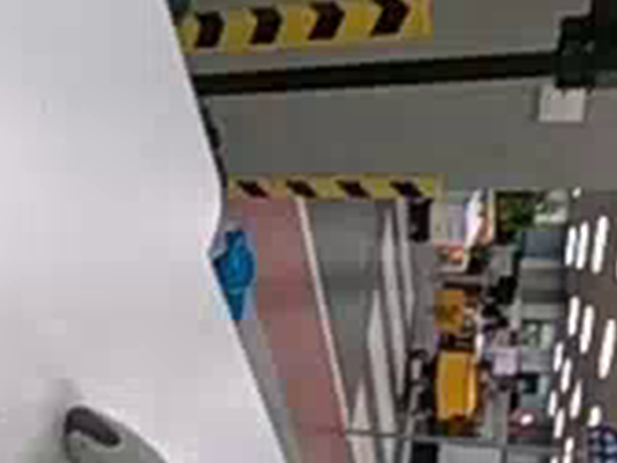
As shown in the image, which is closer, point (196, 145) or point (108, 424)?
point (108, 424)

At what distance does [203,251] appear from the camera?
760 millimetres

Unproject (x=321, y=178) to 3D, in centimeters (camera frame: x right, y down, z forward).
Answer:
(3.6, -18.3, 284.8)

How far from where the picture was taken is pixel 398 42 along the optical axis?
250.0 centimetres

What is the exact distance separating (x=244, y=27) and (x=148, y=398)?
2034 mm

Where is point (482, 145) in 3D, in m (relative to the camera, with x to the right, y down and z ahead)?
(0.544, -0.270, 2.644)

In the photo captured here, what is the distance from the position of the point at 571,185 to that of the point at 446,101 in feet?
1.648

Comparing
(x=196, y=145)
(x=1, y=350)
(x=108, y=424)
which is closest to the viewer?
(x=1, y=350)

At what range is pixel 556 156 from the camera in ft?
8.612

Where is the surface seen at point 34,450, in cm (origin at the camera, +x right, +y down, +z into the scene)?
(-17.0, 13.6, 47.1)

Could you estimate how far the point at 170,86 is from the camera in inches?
26.35

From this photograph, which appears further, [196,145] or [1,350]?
[196,145]

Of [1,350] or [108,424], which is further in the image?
[108,424]

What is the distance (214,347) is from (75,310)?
306mm

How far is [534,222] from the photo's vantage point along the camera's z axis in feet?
34.082

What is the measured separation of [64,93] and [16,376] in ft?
0.600

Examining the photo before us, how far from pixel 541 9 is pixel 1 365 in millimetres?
2160

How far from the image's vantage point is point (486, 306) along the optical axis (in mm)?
10412

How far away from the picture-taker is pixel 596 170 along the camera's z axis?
2.632 meters

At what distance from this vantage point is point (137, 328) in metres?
0.618

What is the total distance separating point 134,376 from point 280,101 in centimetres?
212.6

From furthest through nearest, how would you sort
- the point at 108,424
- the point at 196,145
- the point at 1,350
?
the point at 196,145
the point at 108,424
the point at 1,350

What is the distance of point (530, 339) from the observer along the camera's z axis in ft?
33.671
